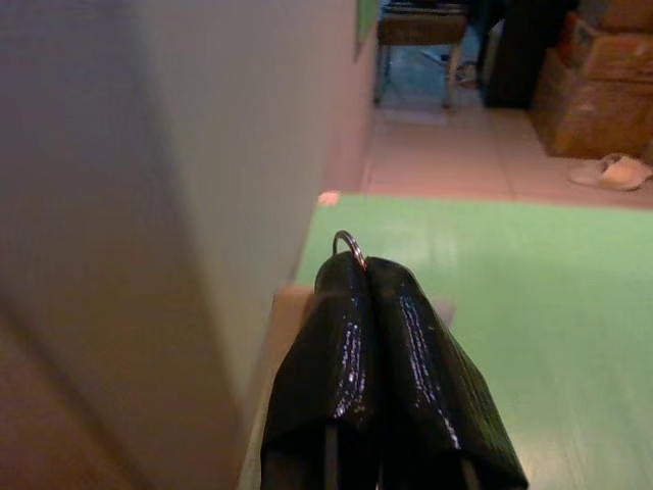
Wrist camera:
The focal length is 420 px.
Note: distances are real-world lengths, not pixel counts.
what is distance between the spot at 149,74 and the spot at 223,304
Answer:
Roughly 14 centimeters in a straight line.
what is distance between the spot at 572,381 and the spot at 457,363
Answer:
Roughly 35 centimeters in a straight line.
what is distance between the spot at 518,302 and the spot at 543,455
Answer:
Roughly 15 centimeters in a straight line.
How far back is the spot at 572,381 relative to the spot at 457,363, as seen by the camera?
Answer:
By about 28 centimeters.
